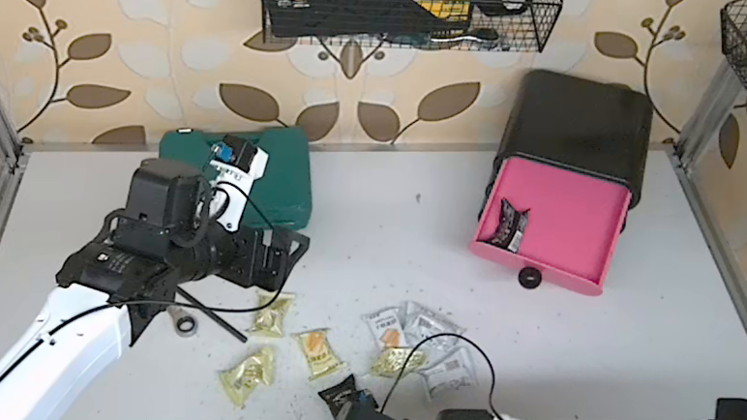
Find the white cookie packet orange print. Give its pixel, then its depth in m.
(387, 324), 0.993 m
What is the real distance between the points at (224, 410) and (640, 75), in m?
0.834
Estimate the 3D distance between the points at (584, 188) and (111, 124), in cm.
77.2
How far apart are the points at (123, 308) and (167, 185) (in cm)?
11.6
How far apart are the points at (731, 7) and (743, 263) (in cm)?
46.3
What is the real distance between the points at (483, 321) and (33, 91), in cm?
80.8
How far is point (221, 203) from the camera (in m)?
0.720
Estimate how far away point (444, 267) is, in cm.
107.1
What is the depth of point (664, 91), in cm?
117.3
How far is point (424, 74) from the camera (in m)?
1.137
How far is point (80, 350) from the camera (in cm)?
52.1
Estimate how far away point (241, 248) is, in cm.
72.0
